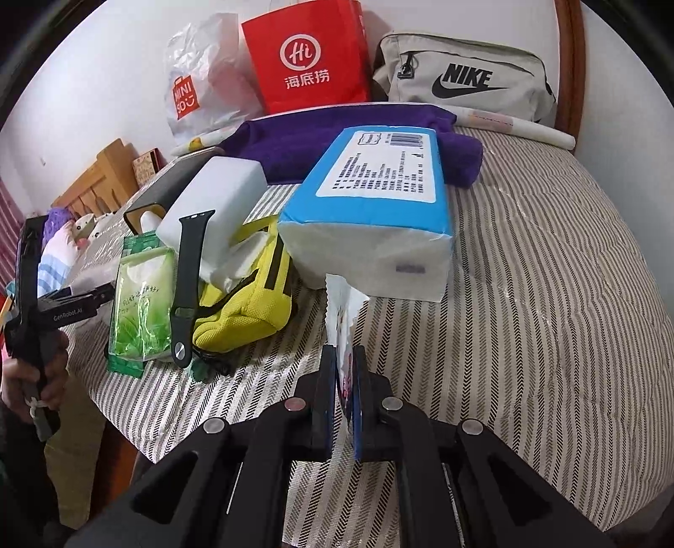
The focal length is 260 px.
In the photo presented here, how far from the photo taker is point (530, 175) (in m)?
0.239

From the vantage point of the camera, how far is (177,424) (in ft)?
0.398

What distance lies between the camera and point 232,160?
6.57 inches

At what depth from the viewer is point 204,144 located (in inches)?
18.21

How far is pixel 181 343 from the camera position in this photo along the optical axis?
12.6 centimetres

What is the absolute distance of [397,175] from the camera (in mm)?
138

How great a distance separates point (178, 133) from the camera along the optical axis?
46.9 centimetres

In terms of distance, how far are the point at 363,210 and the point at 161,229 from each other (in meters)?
0.138

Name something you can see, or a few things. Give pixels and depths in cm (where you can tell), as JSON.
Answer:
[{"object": "white block", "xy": [226, 184], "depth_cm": 15.6}, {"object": "purple towel", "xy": [295, 144]}, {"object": "watch strap", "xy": [188, 291], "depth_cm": 13.2}, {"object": "quilt", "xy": [548, 295], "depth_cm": 13.9}, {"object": "small white packet", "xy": [343, 312]}, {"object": "Nike bag", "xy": [464, 80], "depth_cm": 30.5}]

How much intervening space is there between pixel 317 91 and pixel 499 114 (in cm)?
35.0

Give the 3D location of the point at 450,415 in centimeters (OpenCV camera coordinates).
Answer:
(5.4, 6.4, 11.1)

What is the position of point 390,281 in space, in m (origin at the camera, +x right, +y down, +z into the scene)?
(0.027, -0.003, 0.143)

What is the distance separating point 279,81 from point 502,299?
1.830 feet

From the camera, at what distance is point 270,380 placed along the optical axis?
137 mm

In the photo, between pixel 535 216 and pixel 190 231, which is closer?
pixel 190 231

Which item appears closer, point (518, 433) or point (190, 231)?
point (518, 433)

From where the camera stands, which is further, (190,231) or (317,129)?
(317,129)

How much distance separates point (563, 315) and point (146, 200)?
361 mm
